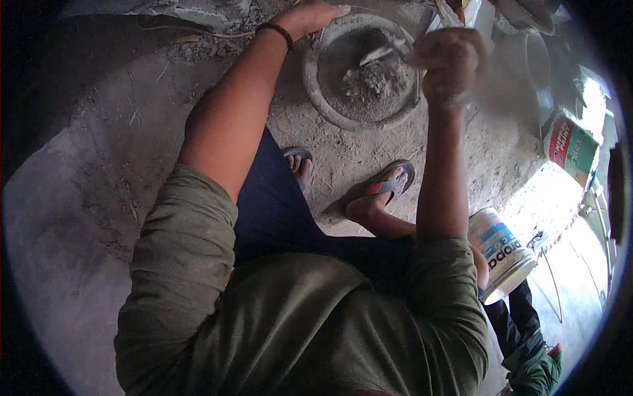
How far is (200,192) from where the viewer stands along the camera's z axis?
0.564ft

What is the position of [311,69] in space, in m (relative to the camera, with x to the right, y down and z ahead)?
(-0.003, -0.225, 0.318)

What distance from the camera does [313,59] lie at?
1.010 ft

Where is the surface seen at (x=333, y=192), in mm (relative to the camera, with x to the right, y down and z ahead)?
(64, -3, 659)

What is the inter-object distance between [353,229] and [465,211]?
505 millimetres

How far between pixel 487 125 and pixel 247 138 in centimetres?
77.6

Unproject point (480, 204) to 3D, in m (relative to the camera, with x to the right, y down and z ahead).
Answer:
(0.767, 0.049, 0.693)

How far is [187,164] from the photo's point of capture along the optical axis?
185mm

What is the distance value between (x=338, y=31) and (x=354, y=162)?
388 mm

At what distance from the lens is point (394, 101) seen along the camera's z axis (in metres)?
0.351

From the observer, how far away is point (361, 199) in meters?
0.608

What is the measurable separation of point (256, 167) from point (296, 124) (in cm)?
28.6

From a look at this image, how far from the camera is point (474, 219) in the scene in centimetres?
70.2

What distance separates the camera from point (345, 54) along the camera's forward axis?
0.346 meters

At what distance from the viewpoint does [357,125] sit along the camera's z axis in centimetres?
39.0

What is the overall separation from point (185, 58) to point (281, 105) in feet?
1.093

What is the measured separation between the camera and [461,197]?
23.6cm
